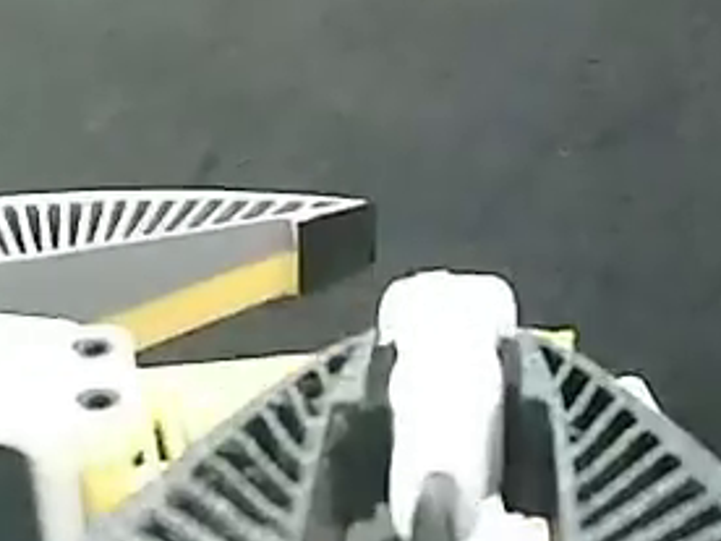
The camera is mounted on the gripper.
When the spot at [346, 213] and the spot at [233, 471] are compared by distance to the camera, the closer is the spot at [233, 471].
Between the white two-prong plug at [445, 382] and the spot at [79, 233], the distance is 72 millimetres.
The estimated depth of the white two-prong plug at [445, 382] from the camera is 123 millimetres.
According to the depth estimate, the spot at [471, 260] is 282 millimetres from the camera.
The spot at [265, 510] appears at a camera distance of 101 millimetres.
